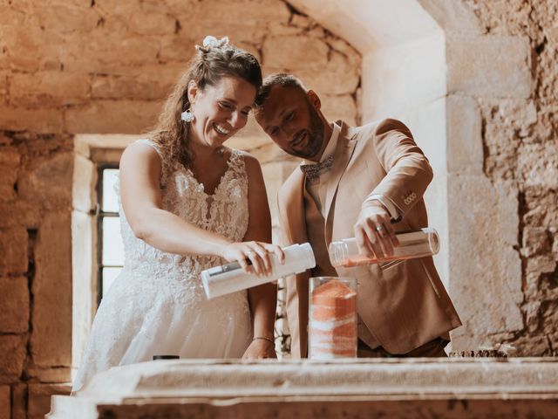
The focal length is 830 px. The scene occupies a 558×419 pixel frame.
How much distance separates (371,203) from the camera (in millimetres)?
1876

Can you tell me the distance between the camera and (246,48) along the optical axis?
4164 mm

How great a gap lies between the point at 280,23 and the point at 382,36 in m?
0.55

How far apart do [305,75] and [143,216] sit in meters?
2.26

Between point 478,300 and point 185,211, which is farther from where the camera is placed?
point 478,300

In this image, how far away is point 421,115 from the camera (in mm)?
3742

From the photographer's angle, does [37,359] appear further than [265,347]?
Yes

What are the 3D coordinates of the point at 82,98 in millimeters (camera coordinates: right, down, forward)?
(-955, -540, 4031)

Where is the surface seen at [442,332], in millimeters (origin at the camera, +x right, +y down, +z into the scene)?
(450, 337, 2283)

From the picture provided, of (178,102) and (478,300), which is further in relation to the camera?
(478,300)

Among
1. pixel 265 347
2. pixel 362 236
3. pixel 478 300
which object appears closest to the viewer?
pixel 362 236

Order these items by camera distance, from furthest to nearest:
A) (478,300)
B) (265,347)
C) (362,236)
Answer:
(478,300), (265,347), (362,236)

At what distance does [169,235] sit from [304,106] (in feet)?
2.09

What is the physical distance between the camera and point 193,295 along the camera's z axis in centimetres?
231

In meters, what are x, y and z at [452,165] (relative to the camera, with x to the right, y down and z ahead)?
(0.74, -0.19, 3.53)

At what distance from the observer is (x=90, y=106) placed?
4023 mm

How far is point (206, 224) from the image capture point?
2.33m

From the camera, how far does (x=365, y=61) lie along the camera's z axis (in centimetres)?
422

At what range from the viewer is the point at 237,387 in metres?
1.08

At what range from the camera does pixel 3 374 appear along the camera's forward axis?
3848 millimetres

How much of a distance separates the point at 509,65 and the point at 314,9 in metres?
1.04

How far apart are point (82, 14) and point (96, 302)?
143cm

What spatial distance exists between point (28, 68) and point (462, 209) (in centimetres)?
217
